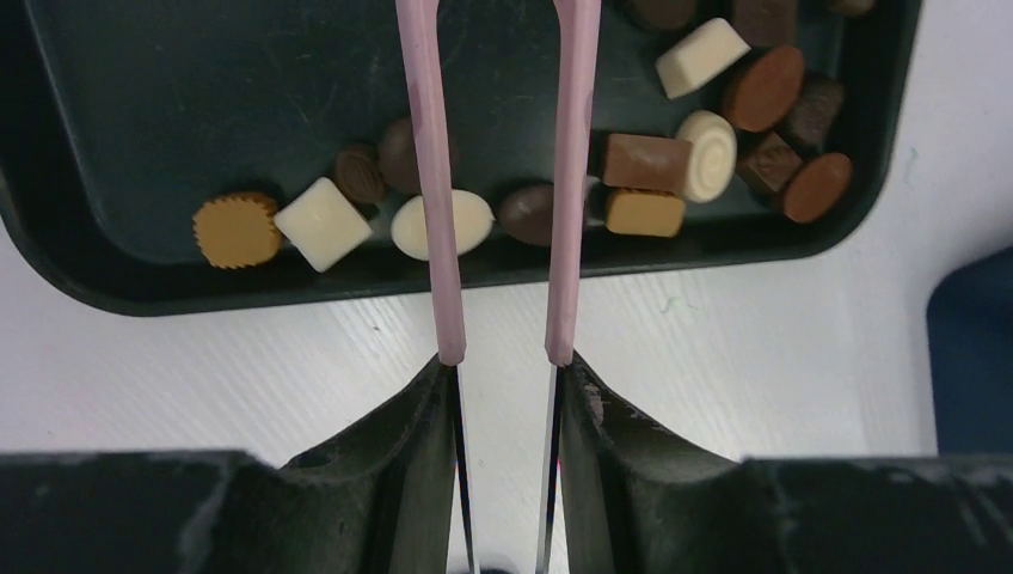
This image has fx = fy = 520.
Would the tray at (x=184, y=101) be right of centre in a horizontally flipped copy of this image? Yes
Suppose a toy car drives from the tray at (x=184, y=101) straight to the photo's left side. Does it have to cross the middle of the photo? No
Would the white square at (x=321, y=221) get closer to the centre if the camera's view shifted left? Yes
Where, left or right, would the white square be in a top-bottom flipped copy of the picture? Left
